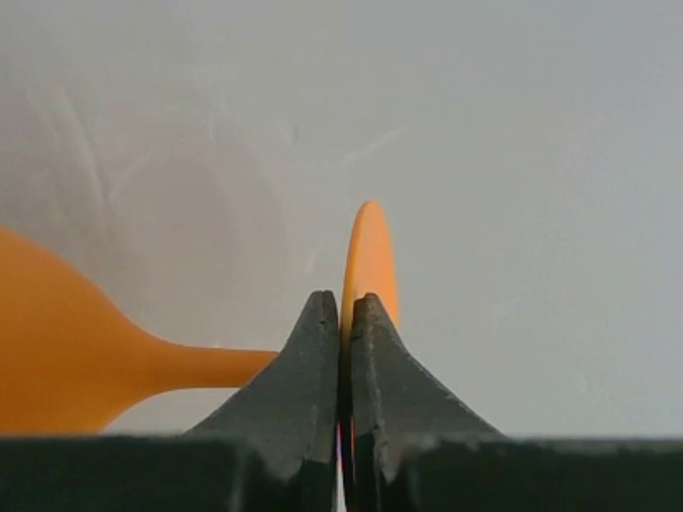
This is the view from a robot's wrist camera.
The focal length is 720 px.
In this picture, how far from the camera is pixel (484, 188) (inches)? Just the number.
10
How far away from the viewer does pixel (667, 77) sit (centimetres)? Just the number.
24
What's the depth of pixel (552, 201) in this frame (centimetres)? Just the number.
25
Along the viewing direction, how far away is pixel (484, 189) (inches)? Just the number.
10
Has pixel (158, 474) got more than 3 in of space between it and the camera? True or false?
False.
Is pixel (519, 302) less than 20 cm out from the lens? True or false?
False.
